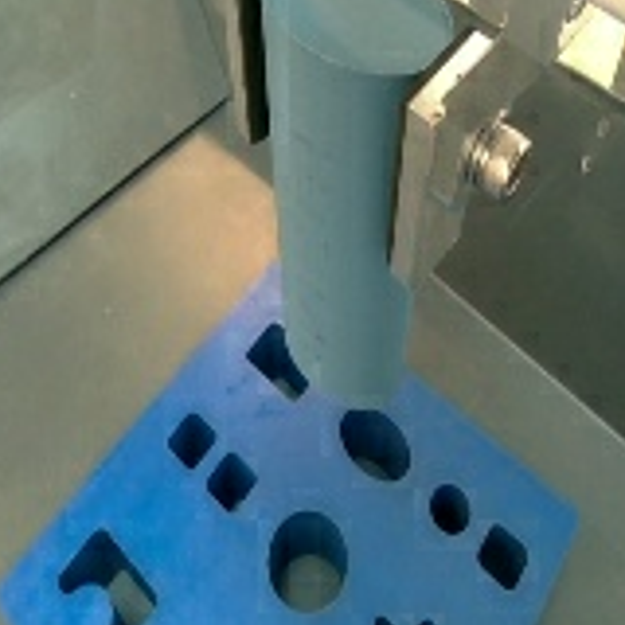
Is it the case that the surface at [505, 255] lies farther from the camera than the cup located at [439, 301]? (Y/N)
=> no cup visible
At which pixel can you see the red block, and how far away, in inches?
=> can't see any red block
